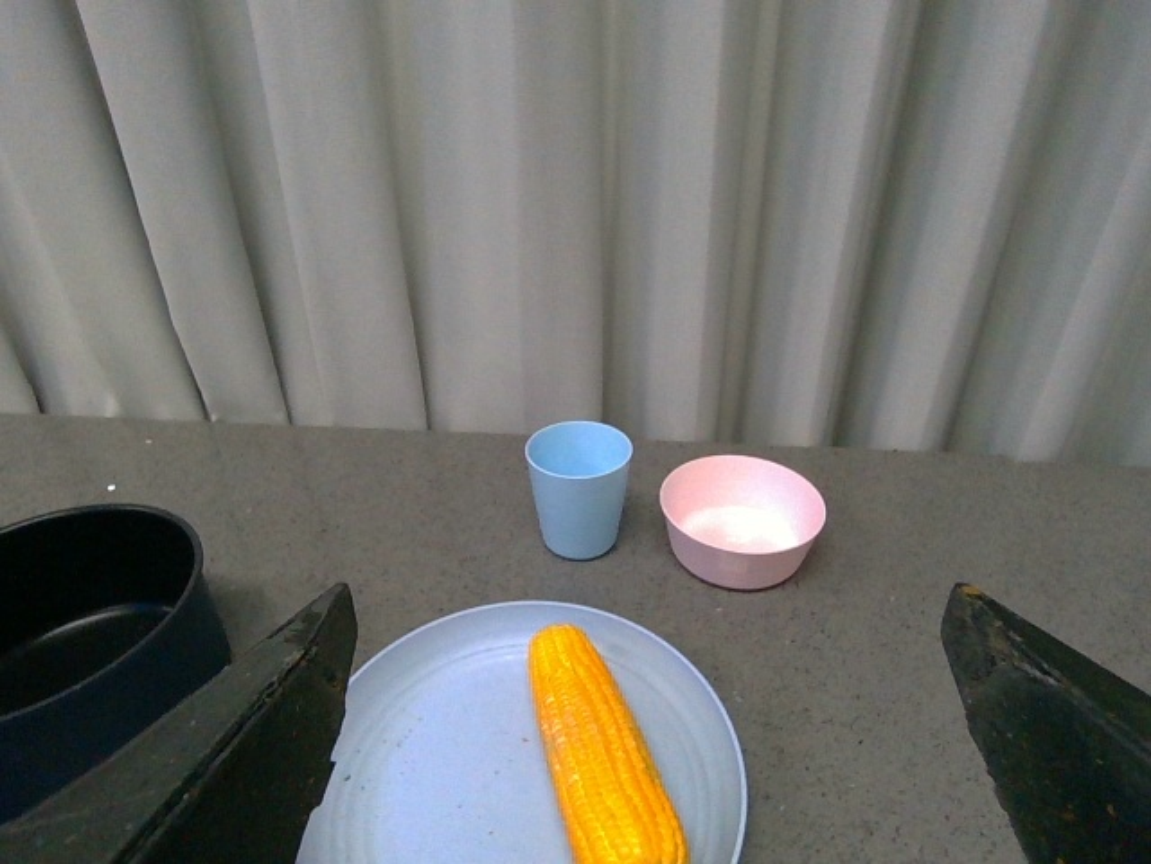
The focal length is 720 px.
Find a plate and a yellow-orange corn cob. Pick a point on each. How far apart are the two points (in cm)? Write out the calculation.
Plate: pixel (441, 778), depth ≈ 38.0 cm
Yellow-orange corn cob: pixel (621, 819), depth ≈ 30.9 cm
Offset across the image ≈ 9.3 cm
Depth offset = 38.0 − 30.9 = 7.1 cm
Straight-line distance = √(offset across the image² + depth offset²) = √(9.3² + 7.1²) = 11.7 cm
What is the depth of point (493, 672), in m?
0.438
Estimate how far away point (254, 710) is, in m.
0.074
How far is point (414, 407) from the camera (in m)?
0.711
